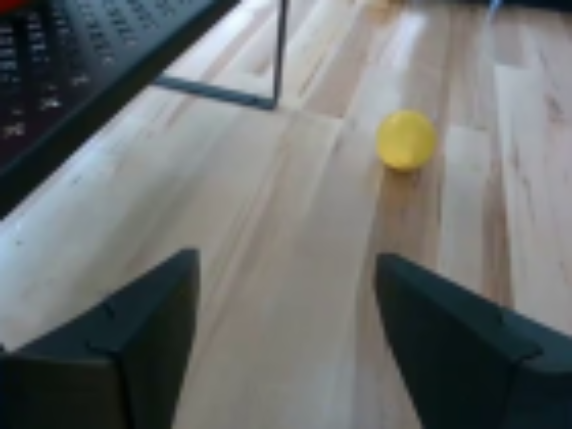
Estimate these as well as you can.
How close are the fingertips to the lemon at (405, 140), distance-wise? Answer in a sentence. The fingertips are 23 cm from the lemon at (405, 140).
